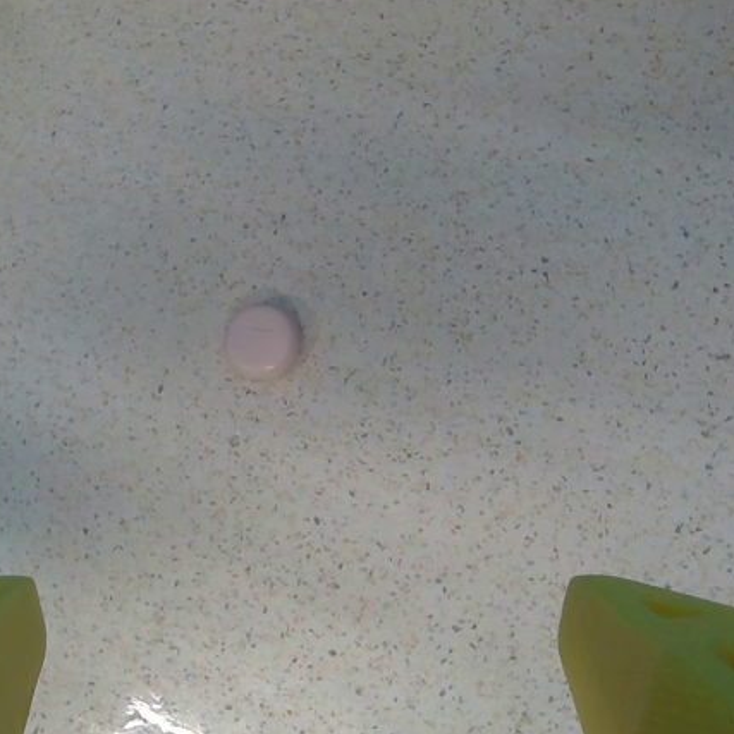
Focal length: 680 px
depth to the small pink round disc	42 cm
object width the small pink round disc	5 cm
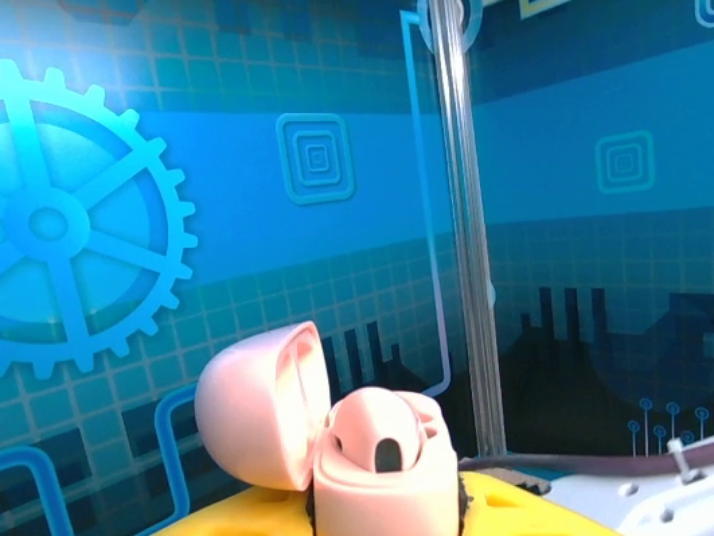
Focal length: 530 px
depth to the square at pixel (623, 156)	70 cm
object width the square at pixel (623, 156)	7 cm
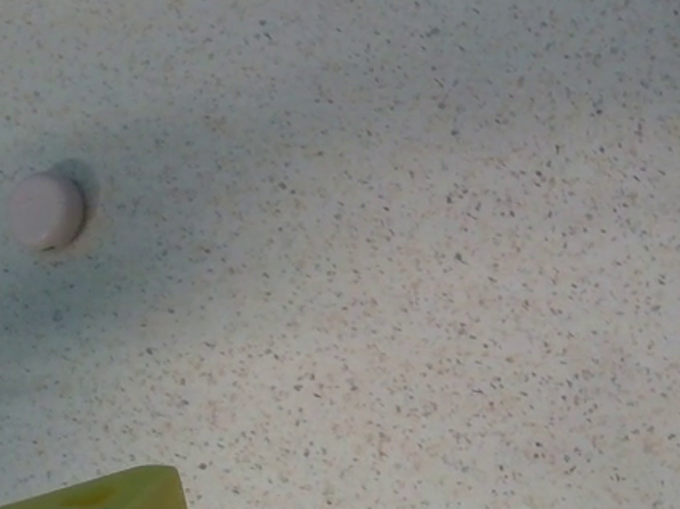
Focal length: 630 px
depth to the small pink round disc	37 cm
